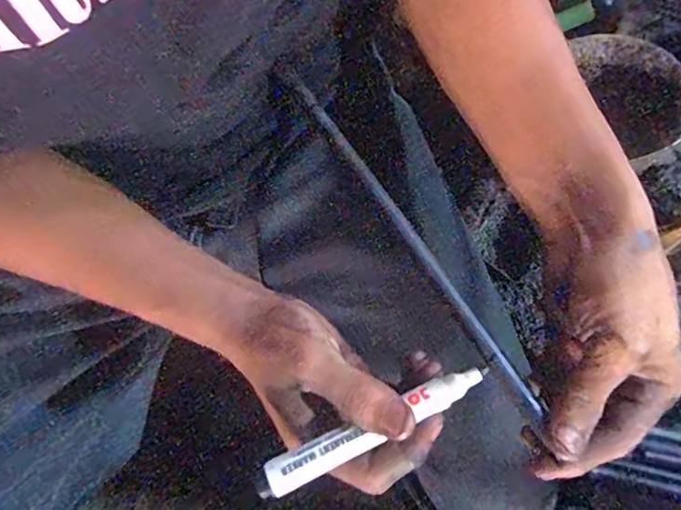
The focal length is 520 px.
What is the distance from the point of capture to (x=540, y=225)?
0.973 ft

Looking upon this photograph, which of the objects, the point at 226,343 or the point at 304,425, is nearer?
the point at 304,425

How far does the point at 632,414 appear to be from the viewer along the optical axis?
0.26 meters

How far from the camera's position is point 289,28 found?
13.85 inches

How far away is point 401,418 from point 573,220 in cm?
13.9

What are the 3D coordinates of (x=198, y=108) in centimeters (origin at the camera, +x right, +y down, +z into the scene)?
(-9.8, -10.2, 37.0)

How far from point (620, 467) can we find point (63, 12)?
47.5 centimetres

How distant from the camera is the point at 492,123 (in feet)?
1.03

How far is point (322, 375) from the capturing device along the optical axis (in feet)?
0.86

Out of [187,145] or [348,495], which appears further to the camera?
[348,495]

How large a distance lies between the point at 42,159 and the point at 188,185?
0.09 metres

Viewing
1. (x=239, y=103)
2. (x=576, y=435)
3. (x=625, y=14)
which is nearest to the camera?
(x=576, y=435)

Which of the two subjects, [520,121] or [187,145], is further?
[187,145]

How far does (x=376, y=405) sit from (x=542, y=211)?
0.473 ft

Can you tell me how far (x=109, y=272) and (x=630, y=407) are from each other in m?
0.30

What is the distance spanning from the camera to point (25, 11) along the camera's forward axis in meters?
0.23

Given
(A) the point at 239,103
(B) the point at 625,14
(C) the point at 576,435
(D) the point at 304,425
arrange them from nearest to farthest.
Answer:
1. (C) the point at 576,435
2. (D) the point at 304,425
3. (A) the point at 239,103
4. (B) the point at 625,14

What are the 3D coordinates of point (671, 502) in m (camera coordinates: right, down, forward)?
(0.247, 0.185, 0.379)

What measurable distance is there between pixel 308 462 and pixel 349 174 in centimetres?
21.8

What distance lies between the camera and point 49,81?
316mm

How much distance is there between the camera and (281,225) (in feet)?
1.34

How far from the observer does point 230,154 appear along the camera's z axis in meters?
0.39

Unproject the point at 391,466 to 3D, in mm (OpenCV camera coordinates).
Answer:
(25, 106, 261)
